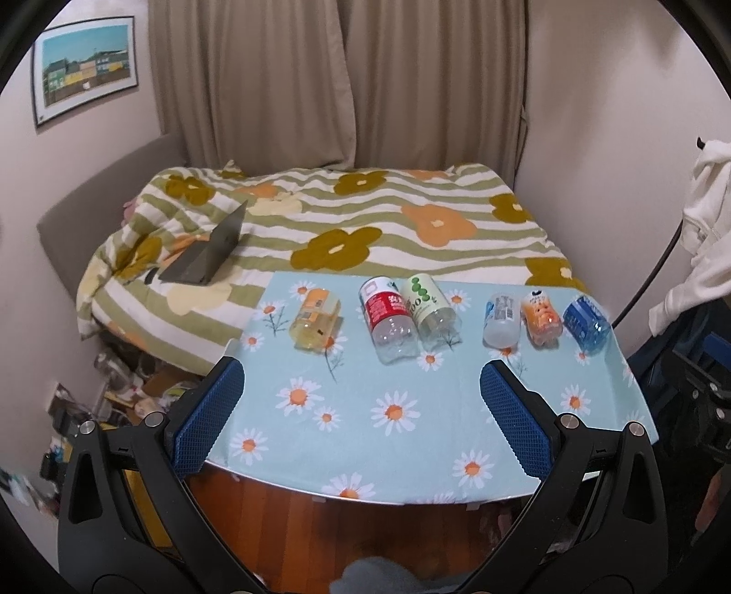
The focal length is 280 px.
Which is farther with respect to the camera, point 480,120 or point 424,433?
point 480,120

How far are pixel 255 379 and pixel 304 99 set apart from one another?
1.447 meters

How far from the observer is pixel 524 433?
0.072m

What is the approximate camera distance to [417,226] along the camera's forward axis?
101.3 centimetres

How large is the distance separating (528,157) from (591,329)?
1287mm

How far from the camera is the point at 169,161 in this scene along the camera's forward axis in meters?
1.325

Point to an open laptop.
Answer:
(206, 256)

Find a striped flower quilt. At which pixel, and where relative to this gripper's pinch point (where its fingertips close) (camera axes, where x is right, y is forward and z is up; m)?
(366, 220), offset (0.011, 0.901, 0.259)

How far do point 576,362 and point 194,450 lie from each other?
0.532m

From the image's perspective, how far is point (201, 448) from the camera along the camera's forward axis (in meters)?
0.071

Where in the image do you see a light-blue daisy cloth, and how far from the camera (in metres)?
[366, 411], 0.349 metres

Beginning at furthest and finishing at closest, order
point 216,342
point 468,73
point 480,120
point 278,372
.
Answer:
point 480,120, point 468,73, point 216,342, point 278,372

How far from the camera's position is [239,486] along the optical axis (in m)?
0.803

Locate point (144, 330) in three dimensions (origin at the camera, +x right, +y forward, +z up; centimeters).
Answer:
(-74.8, 74.0, -17.1)

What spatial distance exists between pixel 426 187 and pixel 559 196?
0.661 metres

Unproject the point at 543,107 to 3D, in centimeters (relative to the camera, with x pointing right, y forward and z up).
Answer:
(90.9, 100.4, 87.6)

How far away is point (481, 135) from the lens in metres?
1.441

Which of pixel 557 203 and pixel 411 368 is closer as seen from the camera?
pixel 411 368

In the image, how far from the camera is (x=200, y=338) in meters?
0.743

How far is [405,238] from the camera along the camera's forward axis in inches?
36.78
